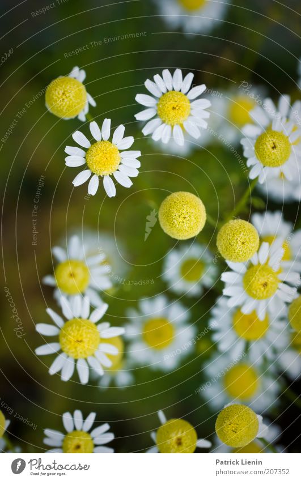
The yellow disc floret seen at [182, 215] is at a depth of 4.4 in.
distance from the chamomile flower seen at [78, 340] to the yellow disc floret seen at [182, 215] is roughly 1.3 in
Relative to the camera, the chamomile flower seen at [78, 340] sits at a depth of 4.7 in.
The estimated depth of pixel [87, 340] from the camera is 4.7 in.
